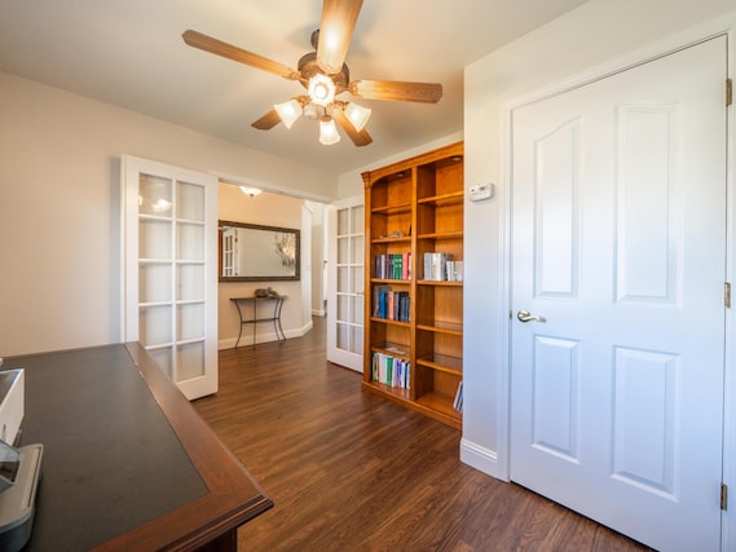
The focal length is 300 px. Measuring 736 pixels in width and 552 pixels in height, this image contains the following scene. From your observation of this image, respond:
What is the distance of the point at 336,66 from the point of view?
55.9 inches

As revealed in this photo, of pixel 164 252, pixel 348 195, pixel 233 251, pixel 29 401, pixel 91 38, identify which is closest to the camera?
pixel 29 401

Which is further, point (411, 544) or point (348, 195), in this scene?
point (348, 195)

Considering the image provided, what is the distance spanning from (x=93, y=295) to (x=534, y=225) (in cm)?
310

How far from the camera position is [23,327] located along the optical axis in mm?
2075

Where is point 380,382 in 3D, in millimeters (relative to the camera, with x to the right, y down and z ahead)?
(135, 1051, 2994)

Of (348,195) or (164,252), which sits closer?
(164,252)

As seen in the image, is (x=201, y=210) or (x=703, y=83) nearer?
(x=703, y=83)

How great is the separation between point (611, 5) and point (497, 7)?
0.50 metres

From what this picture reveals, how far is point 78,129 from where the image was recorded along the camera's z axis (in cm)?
227

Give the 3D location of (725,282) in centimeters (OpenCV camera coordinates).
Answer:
(137, 2, 113)

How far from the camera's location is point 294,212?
5.51 meters

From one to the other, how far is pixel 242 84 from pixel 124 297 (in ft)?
5.94

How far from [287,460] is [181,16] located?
254cm

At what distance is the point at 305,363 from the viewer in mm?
3905

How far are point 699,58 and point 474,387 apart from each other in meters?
1.83

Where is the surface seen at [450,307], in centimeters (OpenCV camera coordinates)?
(75, 28, 270)

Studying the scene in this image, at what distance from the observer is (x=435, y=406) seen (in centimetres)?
247

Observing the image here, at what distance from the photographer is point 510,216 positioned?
1698mm

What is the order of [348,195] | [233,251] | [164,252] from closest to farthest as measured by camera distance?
[164,252] < [348,195] < [233,251]

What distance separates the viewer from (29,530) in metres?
0.49

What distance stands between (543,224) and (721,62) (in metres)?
0.82

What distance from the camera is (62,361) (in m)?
1.40
